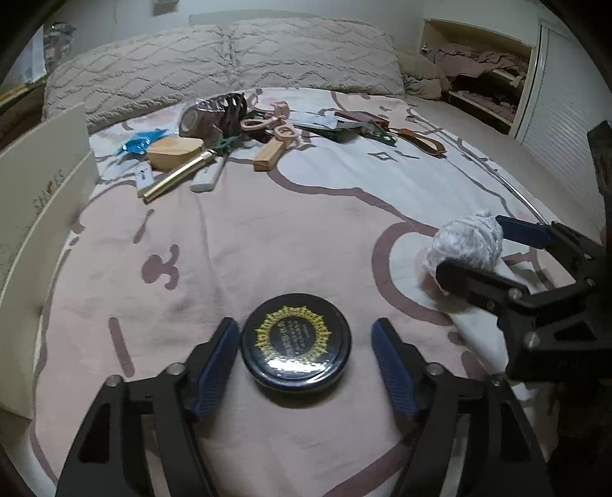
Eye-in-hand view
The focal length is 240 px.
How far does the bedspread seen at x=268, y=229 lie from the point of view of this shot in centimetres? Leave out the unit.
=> 15.4
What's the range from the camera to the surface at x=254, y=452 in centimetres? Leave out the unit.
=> 7.0
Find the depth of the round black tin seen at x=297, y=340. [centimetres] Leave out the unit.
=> 9.2
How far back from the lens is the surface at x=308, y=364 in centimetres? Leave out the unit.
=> 8.5
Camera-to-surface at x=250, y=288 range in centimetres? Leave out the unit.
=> 12.3
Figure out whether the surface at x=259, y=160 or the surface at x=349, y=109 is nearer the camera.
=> surface at x=259, y=160
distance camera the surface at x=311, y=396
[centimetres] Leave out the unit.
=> 8.8
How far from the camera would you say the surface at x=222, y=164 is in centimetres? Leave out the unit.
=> 21.0
